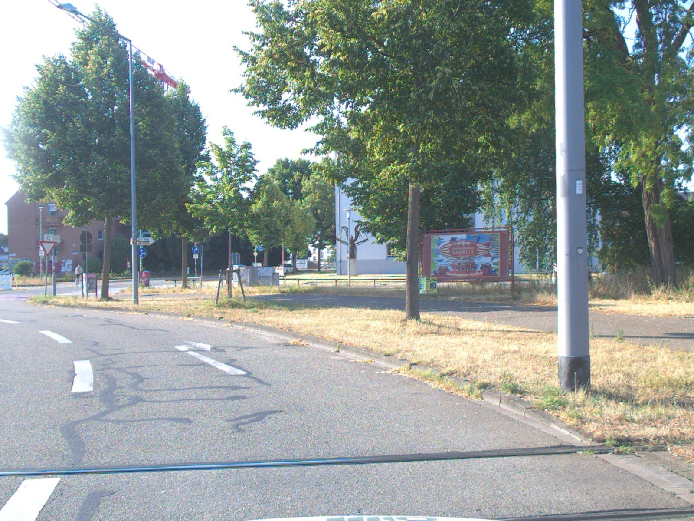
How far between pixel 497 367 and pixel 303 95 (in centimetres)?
691

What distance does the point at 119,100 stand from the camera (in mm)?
28041

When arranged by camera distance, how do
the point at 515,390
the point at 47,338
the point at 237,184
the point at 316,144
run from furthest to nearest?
the point at 237,184 > the point at 316,144 > the point at 47,338 > the point at 515,390

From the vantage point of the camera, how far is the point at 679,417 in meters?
6.86

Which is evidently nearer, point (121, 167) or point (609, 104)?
point (609, 104)

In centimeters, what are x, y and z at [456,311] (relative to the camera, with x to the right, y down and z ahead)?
(315, 141, 2018)

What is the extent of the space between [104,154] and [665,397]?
24.7 m

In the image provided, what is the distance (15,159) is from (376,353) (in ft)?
80.9

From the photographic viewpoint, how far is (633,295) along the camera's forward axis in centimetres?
2100

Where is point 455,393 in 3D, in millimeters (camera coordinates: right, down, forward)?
(1302, 1525, 8447)

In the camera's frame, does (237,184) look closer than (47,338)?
No

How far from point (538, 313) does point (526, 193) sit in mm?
10384

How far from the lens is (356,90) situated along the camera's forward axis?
524 inches

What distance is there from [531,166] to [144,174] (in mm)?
15939

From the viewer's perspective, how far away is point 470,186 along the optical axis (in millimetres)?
27297

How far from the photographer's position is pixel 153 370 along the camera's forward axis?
34.1 feet

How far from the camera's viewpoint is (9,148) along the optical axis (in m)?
29.5

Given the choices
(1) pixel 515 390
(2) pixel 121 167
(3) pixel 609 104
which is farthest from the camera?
(2) pixel 121 167

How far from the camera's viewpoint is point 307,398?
809cm

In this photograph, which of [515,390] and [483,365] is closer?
[515,390]

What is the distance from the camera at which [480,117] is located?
13.4 m

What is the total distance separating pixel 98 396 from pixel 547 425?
5136 mm

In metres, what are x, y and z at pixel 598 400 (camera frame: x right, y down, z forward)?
(2.69, 1.42, 7.50)
